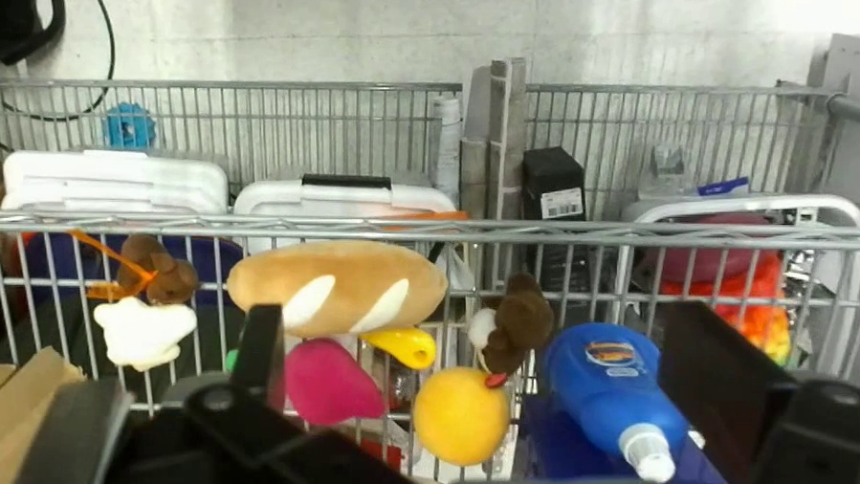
* **the yellow ball breadth:** 6.3 centimeters.
